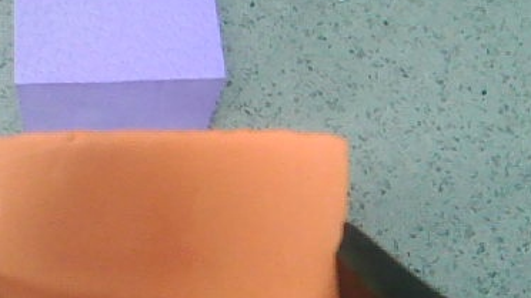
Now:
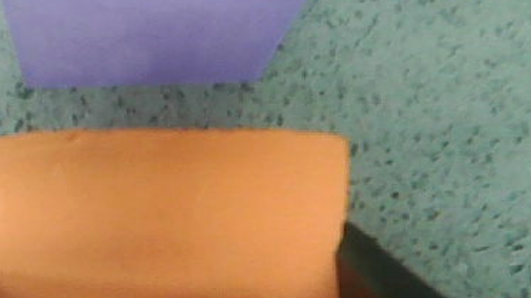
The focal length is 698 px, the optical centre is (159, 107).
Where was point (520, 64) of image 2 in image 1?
[384, 138]
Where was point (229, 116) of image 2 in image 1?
hidden
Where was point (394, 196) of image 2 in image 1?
hidden
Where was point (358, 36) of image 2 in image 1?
[268, 120]
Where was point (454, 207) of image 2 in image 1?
hidden
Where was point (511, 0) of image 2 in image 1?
[378, 93]
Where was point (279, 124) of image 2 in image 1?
hidden
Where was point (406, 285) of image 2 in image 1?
on the gripper
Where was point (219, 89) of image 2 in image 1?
hidden
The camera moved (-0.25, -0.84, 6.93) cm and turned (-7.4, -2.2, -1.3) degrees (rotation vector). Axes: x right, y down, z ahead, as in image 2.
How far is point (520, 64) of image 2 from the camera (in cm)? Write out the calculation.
Same point in image 1: (384, 138)
Lens distortion: small
Without the rotation = (384, 138) rotated by (7.4, 2.2, 1.3) degrees = (415, 53)
Shift in x = 415 − 520 = -105 px
Pixels from centre = 415 − 159 = 256 px
Depth = (focal length × move right − pixels from centre × move ahead) ÷ shift = (698 × (-0.25) − 256 × 6.93) ÷ (-105) = (-174.5 − 1774.08) ÷ (-105) = -1948.58 ÷ (-105) = 18.6 cm
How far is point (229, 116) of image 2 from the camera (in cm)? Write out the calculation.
Same point in image 1: hidden, so can't triangulate
Depth by eye ≈ 18.0 cm
